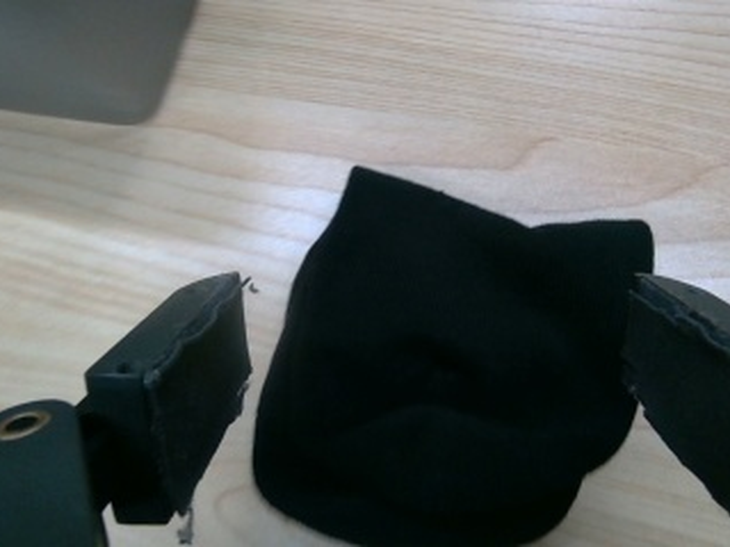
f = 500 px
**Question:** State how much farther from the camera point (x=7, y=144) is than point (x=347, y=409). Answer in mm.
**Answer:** 48

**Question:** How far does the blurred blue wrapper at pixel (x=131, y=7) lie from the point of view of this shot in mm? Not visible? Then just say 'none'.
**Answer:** none

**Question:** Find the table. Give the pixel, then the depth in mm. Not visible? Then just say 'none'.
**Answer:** (x=596, y=103), 155 millimeters

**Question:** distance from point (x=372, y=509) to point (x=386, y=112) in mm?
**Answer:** 120

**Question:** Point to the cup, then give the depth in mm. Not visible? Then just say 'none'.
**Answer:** none

